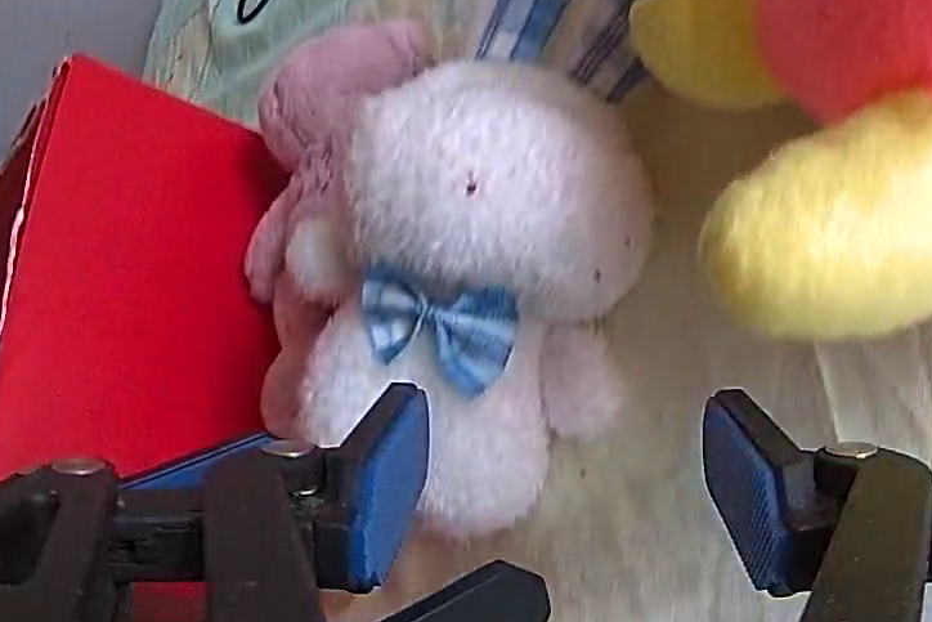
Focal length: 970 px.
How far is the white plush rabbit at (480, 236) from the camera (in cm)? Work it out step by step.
Actual span: about 7.4 cm
Endpoints: (344, 166), (613, 306)
Span in pixels = sqrt((613 - 344)^2 + (306 - 166)^2) = 303 px
Distance from the camera = focal length * actual span / span in pixels = 970 * 7.4 / 303 = 23.7 cm
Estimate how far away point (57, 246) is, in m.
0.297
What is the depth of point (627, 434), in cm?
24.2
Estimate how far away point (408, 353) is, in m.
0.230
